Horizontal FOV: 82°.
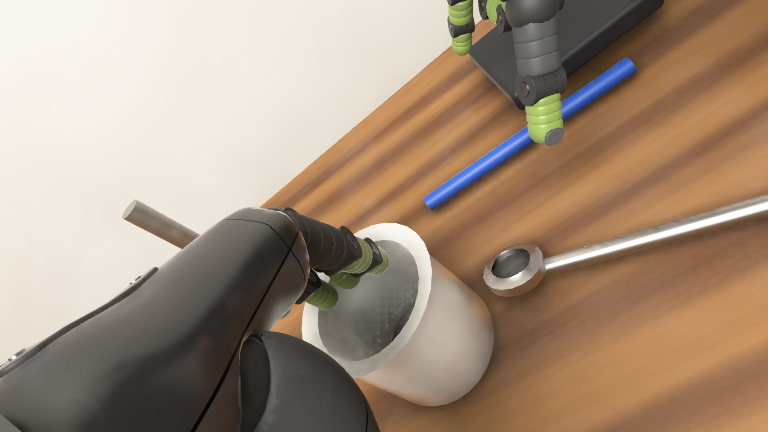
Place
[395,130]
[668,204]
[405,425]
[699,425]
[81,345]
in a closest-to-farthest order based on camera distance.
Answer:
[81,345], [699,425], [668,204], [405,425], [395,130]

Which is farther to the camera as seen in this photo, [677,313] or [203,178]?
[203,178]

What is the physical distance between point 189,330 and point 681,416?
0.647ft

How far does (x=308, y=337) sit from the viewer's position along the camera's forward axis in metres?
0.234

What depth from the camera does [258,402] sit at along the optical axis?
0.090m

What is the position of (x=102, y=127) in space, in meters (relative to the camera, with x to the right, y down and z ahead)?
(-0.362, -0.114, 0.569)

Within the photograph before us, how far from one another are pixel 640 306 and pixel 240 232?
7.52 inches

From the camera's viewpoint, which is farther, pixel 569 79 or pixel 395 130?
pixel 395 130

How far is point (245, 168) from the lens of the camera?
65.5 centimetres

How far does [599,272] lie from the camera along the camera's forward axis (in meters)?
0.233

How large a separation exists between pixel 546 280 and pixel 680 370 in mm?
75

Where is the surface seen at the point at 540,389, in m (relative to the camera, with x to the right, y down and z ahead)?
(0.078, 0.087, 0.221)

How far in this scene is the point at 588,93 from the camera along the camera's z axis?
0.287m

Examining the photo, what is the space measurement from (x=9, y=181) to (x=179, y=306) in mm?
680

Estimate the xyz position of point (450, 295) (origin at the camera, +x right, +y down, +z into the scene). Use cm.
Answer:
(3.3, 4.0, 22.2)

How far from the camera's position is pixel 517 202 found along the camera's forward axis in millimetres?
290

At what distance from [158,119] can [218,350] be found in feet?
1.903

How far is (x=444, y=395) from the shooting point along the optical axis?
237 millimetres

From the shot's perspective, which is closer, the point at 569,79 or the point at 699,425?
the point at 699,425

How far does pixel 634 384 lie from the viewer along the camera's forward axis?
7.80 inches

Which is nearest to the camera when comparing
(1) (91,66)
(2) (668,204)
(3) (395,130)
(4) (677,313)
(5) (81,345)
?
(5) (81,345)

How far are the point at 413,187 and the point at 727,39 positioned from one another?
21.9 cm

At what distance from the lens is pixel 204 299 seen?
9.2 centimetres
